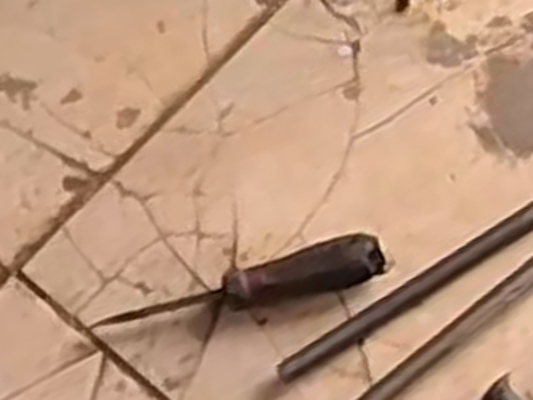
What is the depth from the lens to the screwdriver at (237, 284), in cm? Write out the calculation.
Edges: (97, 326), (376, 236)
Actual size across the view ≈ 17.4 cm
Apparent size = √((376 − 97)² + (326 − 236)²) = 293 px
Focal length ≈ 1200 px
Distance = focal length × actual size / apparent size = 1200 × 17.4 / 293 = 71.3 cm
